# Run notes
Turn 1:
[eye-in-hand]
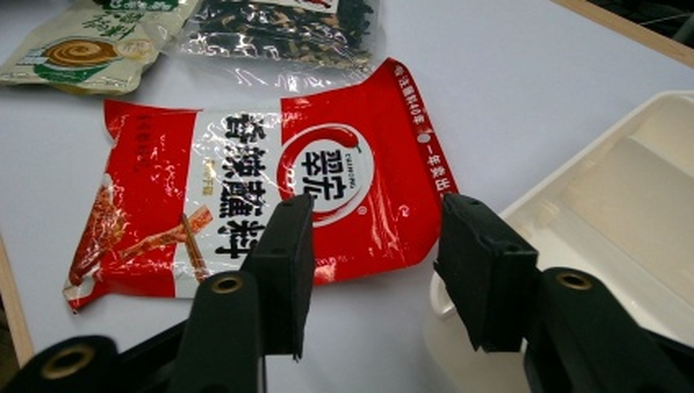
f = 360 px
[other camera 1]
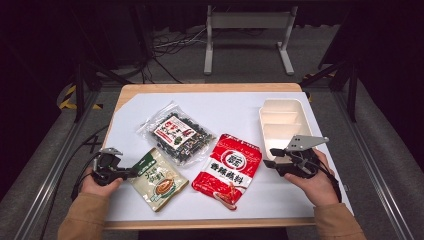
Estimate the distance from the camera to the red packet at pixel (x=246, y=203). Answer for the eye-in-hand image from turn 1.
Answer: about 217 mm
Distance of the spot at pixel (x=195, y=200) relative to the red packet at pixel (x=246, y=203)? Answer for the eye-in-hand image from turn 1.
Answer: about 30 mm
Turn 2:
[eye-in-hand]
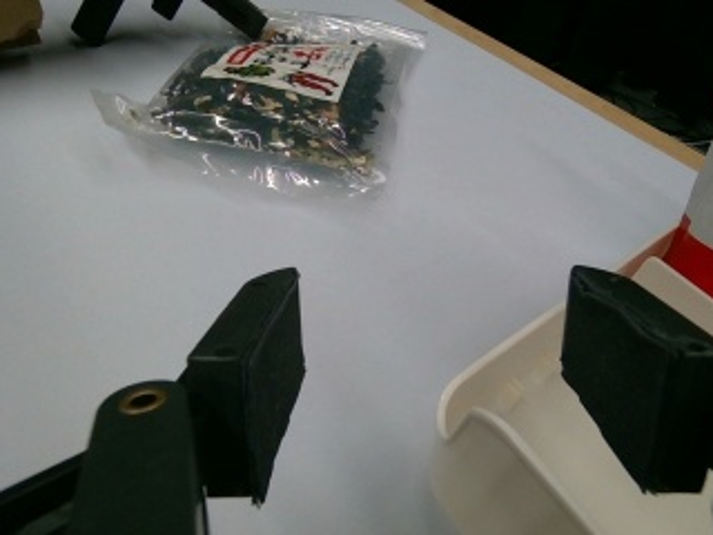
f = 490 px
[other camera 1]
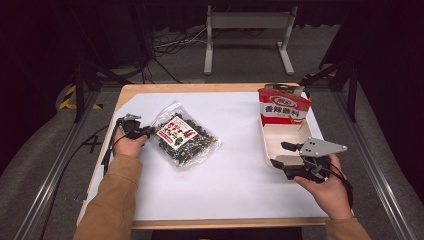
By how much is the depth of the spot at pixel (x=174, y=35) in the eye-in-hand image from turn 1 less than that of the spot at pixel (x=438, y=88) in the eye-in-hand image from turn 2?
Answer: 134 mm
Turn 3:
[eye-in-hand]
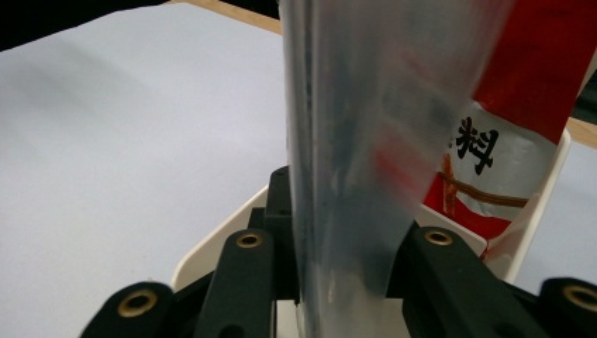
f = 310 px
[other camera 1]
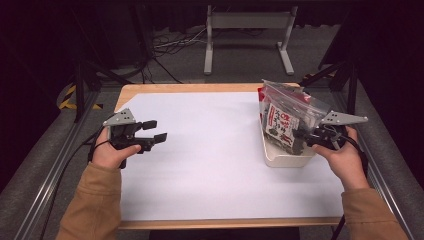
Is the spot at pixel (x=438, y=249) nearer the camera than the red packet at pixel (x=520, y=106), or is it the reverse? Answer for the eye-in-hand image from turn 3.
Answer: the spot at pixel (x=438, y=249)
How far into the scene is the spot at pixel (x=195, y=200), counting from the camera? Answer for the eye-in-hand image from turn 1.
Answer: about 213 mm
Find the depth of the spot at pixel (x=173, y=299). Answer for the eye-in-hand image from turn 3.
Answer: about 61 mm
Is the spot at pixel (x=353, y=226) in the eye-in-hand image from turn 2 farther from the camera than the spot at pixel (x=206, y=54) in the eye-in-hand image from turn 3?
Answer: nope
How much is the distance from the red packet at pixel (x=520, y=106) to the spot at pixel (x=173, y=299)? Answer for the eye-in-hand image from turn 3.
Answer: about 145 mm
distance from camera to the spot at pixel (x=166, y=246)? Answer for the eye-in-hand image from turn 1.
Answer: about 193 mm
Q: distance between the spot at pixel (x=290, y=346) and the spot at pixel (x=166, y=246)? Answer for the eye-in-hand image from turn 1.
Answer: about 146 mm
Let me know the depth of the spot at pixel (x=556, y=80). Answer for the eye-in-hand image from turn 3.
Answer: about 113 mm
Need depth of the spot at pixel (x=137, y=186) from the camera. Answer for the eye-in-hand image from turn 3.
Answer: about 287 mm
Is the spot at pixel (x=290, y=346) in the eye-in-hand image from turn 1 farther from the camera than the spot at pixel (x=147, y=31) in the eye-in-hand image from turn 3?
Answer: nope
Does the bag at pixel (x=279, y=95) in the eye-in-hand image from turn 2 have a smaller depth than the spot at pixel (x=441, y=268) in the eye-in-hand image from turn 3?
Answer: nope
